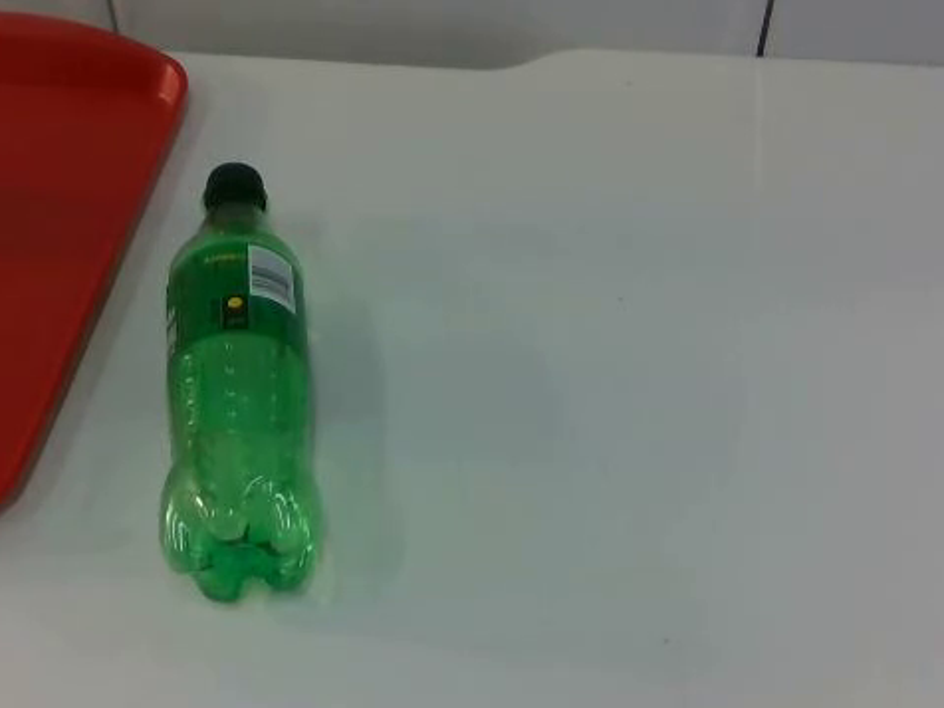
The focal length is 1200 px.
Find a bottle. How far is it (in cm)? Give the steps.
Location: (240, 512)
Edge pixels: (169, 382), (310, 382)
Size in pixels = 310 - 169 = 141 px
Actual size ≈ 5.7 cm
Depth = focal length × actual size / size in pixels = 1200 × 5.7 / 141 = 48.5 cm
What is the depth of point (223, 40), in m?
0.764
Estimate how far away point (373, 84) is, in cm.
71.5
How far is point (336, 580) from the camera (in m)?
0.481
